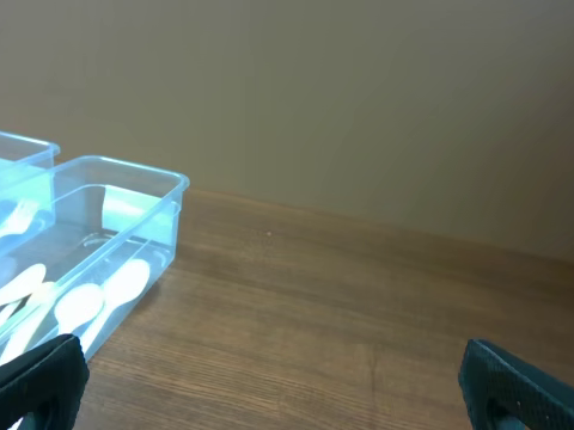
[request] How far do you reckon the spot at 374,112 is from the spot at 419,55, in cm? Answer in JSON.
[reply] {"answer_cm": 9.2}
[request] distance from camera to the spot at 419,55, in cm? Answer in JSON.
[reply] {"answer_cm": 52.1}
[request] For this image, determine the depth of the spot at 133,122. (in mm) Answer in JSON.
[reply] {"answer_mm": 606}
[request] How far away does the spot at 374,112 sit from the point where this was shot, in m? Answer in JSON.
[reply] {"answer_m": 0.560}
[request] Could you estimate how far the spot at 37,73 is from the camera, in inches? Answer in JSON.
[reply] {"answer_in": 23.2}
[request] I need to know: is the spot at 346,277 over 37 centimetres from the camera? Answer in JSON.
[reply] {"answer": true}
